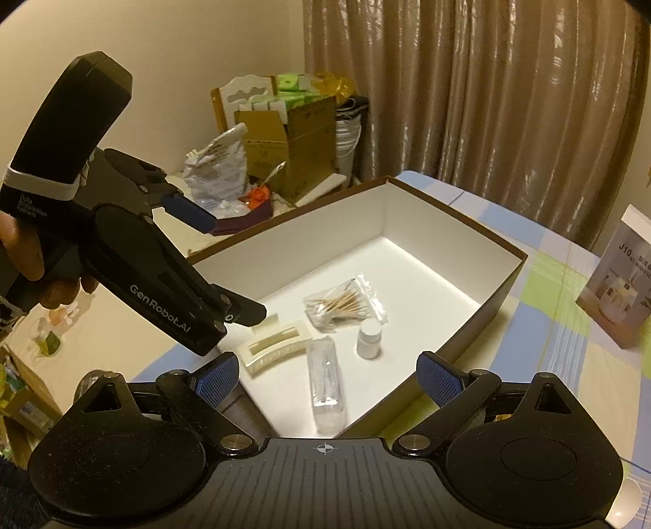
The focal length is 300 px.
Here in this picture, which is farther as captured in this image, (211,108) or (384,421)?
(211,108)

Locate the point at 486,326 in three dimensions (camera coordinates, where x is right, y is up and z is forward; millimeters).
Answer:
(230, -63, 376)

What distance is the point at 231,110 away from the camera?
3.756 feet

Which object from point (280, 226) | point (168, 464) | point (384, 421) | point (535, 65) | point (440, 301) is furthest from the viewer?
point (535, 65)

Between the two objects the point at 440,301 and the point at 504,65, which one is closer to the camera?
the point at 440,301

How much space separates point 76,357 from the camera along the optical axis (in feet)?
2.115

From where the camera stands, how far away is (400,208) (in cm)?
45.4

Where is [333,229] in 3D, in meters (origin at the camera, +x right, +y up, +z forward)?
(0.018, 0.077, 0.439)

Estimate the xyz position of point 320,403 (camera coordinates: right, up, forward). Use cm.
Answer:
(-0.2, -11.1, 26.3)

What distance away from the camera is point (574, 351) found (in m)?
0.328

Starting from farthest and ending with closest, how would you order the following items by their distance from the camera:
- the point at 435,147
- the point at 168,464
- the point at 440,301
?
the point at 435,147
the point at 440,301
the point at 168,464

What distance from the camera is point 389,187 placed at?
0.450 m

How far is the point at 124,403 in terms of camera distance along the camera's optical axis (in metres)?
0.062

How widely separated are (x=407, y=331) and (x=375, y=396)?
102mm

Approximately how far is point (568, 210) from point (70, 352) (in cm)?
210.5

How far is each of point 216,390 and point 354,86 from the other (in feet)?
5.684

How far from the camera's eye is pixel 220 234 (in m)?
1.025

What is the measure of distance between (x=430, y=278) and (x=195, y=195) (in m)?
0.908

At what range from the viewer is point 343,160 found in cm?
153.1

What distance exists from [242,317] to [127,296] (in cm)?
7.4

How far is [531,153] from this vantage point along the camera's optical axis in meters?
1.114

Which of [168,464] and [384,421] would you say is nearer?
[168,464]

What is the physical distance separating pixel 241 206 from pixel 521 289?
35.98 inches
